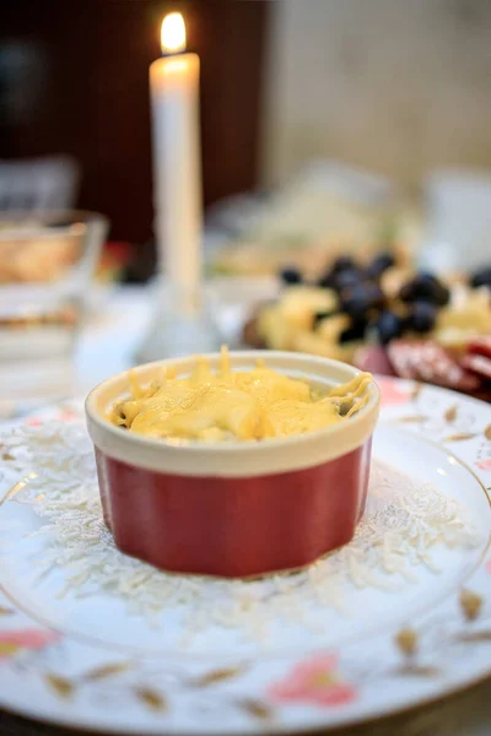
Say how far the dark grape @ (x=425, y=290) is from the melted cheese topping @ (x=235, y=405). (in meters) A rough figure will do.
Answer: 0.21 m
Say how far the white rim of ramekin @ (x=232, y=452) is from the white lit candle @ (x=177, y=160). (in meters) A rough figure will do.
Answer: 0.24 m
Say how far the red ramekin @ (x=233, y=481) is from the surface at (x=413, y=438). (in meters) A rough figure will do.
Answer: 0.10 m
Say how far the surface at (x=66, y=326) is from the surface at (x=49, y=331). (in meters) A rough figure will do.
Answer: 0.01 m
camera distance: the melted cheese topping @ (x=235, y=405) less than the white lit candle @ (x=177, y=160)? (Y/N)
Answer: Y.
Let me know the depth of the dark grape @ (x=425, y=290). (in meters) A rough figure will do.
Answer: It's 0.51 m away.
